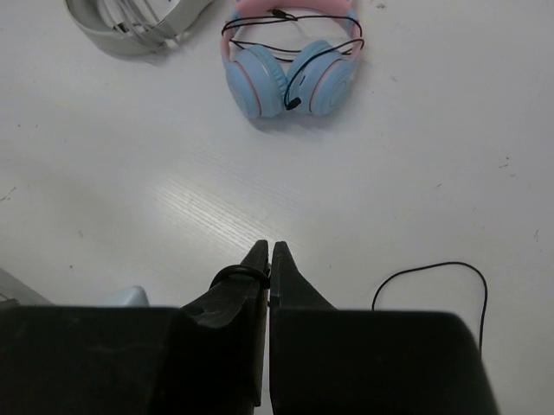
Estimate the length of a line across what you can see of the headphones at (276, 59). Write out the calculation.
Real size ≈ 16.1 cm
Opposite edges: (222, 59), (357, 59)
Size in pixels = 357 - 222 = 135 px
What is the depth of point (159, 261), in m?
0.399
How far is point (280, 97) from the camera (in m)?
0.380
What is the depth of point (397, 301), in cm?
37.0
